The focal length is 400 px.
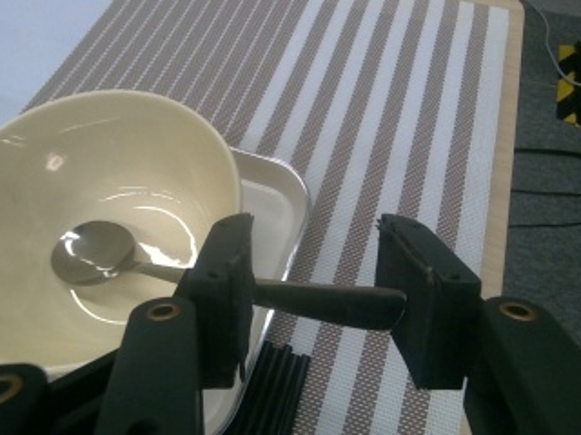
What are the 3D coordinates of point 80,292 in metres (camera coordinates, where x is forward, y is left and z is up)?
(0.185, 0.101, -0.036)

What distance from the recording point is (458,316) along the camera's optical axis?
0.074m

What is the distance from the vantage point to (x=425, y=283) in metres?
0.077

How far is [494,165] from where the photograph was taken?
26.1 cm

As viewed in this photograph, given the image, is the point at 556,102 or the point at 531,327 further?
the point at 556,102

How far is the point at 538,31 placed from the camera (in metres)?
1.276

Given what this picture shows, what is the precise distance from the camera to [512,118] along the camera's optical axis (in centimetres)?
27.3

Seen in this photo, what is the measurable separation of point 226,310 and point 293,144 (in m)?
0.183

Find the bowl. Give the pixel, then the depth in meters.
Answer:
(31, 154), 0.174 meters

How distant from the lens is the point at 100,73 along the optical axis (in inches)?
10.85

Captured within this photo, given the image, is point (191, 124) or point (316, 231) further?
point (316, 231)

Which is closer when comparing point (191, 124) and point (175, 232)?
point (191, 124)

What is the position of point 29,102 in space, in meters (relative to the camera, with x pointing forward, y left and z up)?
(0.263, 0.179, 0.079)

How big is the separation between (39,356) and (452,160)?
0.766 ft

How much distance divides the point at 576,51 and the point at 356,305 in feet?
4.996

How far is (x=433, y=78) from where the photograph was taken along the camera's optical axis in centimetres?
27.4

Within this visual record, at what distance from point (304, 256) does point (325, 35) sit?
17.7 cm

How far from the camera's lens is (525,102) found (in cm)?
113.5
